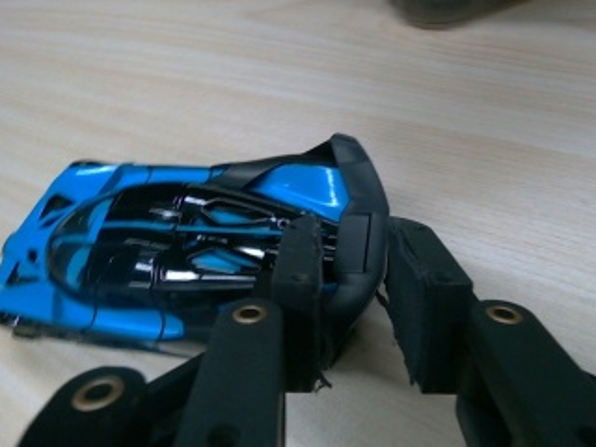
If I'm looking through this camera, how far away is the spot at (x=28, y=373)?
Maybe 15.4 centimeters.

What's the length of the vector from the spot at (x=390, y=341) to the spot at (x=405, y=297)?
About 4.7 centimeters, straight-line.

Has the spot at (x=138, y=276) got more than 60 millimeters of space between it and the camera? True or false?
true

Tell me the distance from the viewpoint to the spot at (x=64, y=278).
About 13.8 centimeters from the camera.

